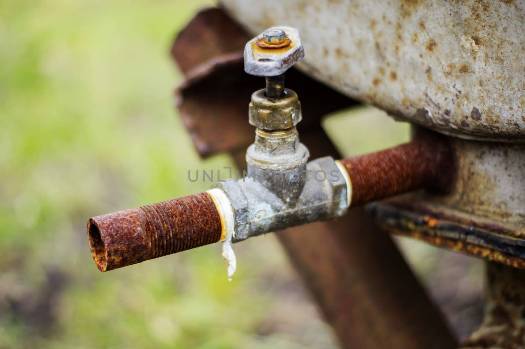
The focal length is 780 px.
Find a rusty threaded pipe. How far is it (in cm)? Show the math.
Pixel: (154, 231)
Endpoints: (91, 246), (219, 214)
Span in the image = √((219 − 91)² + (246 − 214)²) = 132 px
True span ≈ 6.7 cm
Depth = focal length × true span / span in the image = 780 × 6.7 / 132 = 39.6 cm
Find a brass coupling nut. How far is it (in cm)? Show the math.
Pixel: (274, 111)
Endpoints: (248, 111), (300, 110)
Span in the image = √((300 − 248)² + (111 − 110)²) = 52 px
True span ≈ 2.7 cm
Depth = focal length × true span / span in the image = 780 × 2.7 / 52 = 40.5 cm
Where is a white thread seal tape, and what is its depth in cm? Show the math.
Pixel: (225, 226)
Endpoints: (219, 188), (231, 280)
Span in the image = √((231 − 219)² + (280 − 188)²) = 93 px
True span ≈ 4.9 cm
Depth = focal length × true span / span in the image = 780 × 4.9 / 93 = 41.1 cm
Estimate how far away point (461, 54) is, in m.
0.409
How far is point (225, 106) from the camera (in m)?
0.560
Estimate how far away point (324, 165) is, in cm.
43.7
